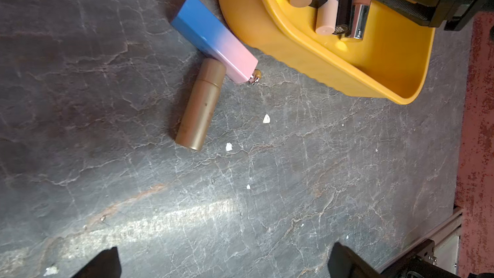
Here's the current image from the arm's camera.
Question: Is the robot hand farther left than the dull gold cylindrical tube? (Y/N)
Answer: N

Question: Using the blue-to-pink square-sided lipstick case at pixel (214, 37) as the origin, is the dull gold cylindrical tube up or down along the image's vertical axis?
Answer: down

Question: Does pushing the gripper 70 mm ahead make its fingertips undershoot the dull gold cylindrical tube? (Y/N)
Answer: Y

